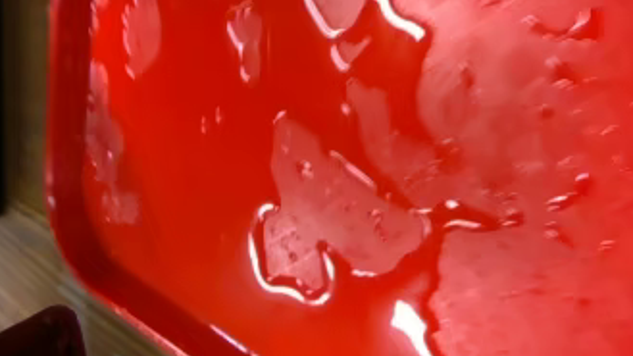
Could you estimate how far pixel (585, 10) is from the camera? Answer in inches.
roughly 6.7 in
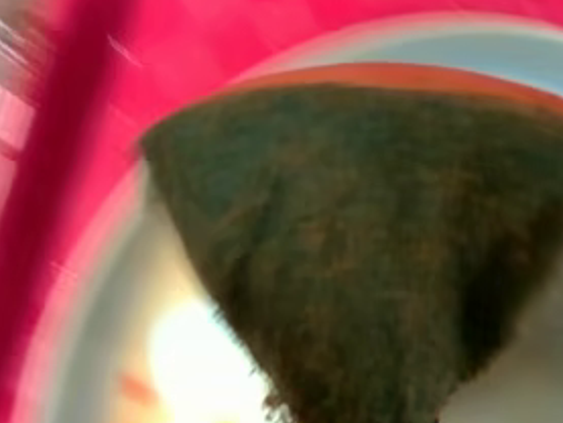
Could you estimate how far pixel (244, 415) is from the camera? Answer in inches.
roughly 5.9 in
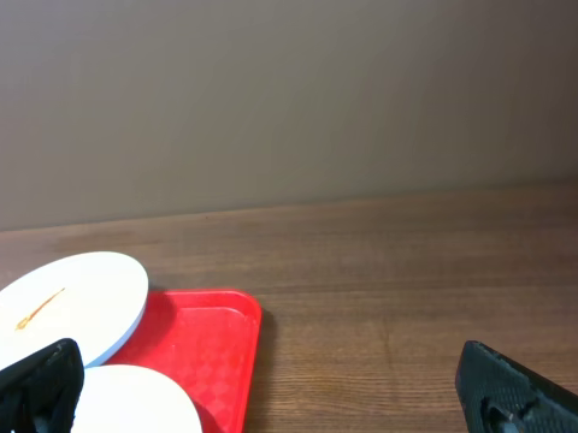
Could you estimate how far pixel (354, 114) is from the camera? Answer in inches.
roughly 22.6 in
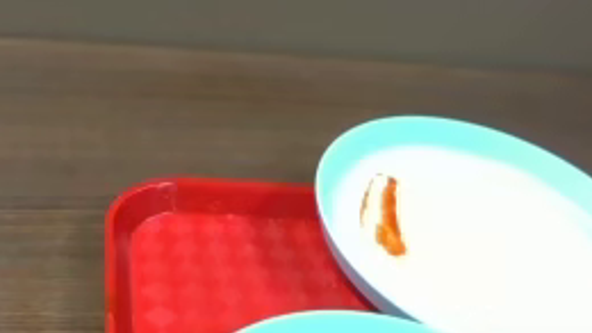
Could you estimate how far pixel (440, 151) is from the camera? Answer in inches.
roughly 18.9 in
